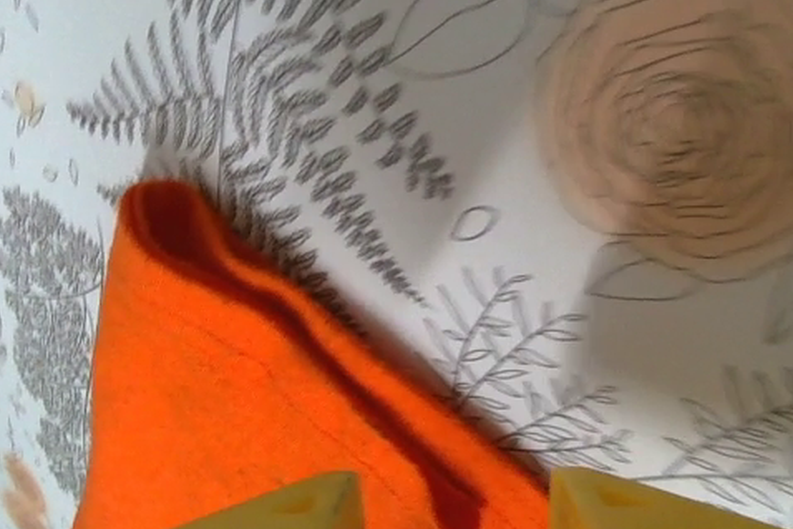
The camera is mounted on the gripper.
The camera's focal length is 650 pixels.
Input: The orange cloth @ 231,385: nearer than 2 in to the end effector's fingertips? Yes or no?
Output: No
